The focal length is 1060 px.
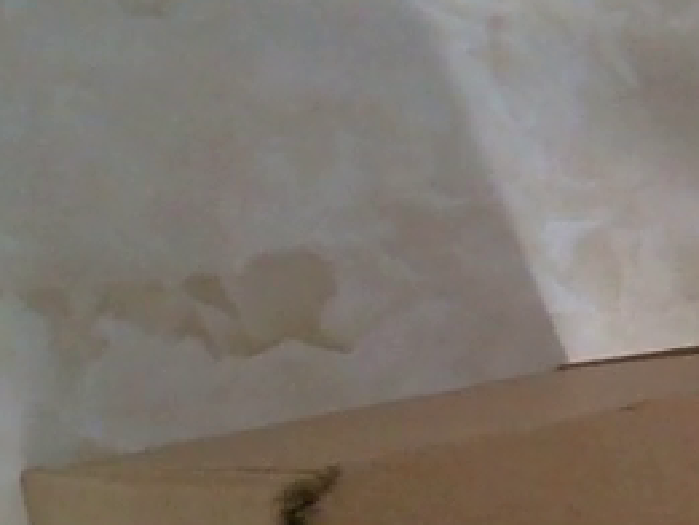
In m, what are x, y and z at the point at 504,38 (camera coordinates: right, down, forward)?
(0.047, -0.067, 0.318)

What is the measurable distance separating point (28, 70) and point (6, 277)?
0.048m

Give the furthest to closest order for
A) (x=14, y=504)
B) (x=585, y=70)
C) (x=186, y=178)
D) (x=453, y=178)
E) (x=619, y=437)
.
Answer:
1. (x=585, y=70)
2. (x=453, y=178)
3. (x=186, y=178)
4. (x=14, y=504)
5. (x=619, y=437)

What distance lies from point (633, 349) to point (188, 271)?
14.1cm

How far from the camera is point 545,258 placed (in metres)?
0.313

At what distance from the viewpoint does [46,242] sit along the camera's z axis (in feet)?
0.834

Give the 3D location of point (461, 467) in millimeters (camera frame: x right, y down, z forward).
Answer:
(14, 25, 128)

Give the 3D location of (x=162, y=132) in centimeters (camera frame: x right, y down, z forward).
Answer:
(-4.4, -3.1, 26.9)

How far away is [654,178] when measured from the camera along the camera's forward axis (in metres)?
0.337

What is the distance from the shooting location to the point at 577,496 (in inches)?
4.99

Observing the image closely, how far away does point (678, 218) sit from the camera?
13.34 inches

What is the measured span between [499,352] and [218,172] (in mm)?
93

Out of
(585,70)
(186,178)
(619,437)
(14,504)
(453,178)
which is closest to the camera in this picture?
(619,437)

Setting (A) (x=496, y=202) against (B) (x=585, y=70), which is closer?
(A) (x=496, y=202)

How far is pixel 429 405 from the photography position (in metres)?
0.247

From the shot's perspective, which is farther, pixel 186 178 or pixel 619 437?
pixel 186 178

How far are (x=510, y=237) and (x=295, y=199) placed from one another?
6.7 cm

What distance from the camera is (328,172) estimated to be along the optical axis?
0.287 m

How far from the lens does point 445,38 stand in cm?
30.9

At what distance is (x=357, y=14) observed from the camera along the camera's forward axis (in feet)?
0.977

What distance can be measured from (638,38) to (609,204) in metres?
0.059

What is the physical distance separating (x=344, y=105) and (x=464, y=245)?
0.051 meters

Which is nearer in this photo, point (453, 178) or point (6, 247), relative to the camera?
point (6, 247)
